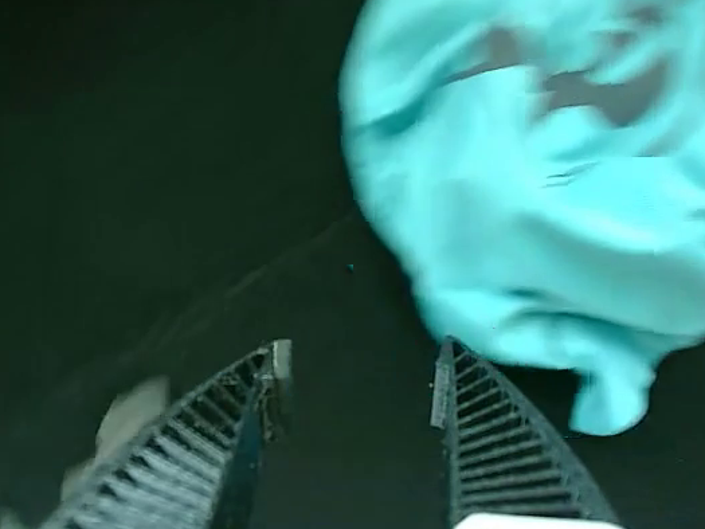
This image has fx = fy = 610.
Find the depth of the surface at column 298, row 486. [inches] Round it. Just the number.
12
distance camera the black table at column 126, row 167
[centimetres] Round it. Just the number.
30
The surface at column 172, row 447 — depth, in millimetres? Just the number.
96
